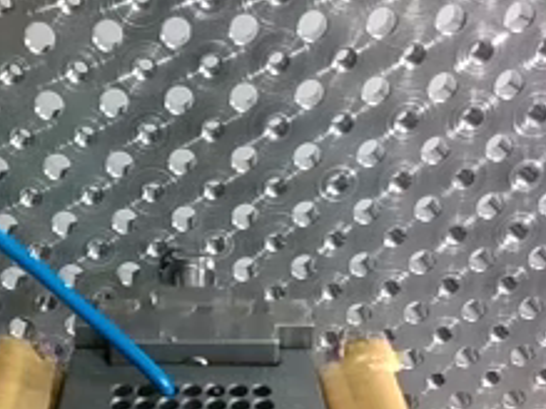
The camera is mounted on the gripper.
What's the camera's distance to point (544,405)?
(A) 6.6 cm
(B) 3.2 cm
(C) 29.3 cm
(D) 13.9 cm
C
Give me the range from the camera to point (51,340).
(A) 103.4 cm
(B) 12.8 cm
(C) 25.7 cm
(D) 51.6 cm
C
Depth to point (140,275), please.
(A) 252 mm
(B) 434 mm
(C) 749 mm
A
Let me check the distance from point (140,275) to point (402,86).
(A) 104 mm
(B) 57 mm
A
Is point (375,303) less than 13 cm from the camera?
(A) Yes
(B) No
B
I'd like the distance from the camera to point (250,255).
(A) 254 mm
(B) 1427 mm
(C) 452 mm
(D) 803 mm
A
